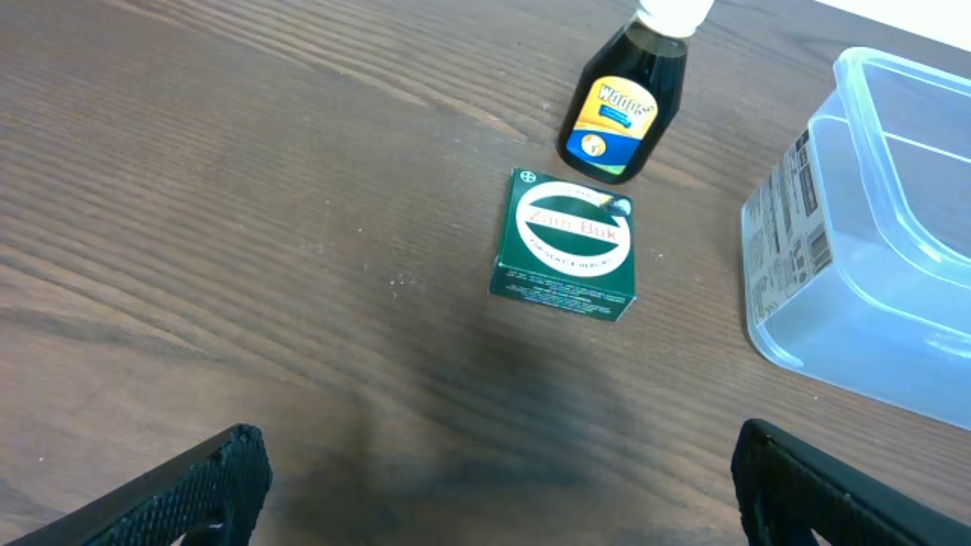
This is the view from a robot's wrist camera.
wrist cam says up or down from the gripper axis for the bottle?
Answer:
up
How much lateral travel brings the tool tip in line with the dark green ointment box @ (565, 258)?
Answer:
3.5 centimetres right
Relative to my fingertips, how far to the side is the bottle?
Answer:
7.0 centimetres right
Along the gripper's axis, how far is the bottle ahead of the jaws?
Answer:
approx. 19.2 centimetres
